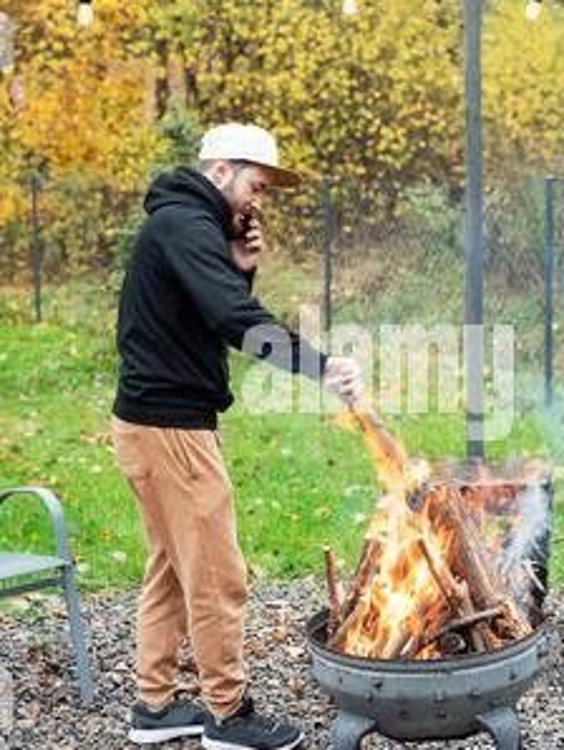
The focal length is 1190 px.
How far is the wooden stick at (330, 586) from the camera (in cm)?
348.4
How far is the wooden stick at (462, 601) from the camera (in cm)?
316.2
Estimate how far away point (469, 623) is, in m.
3.09
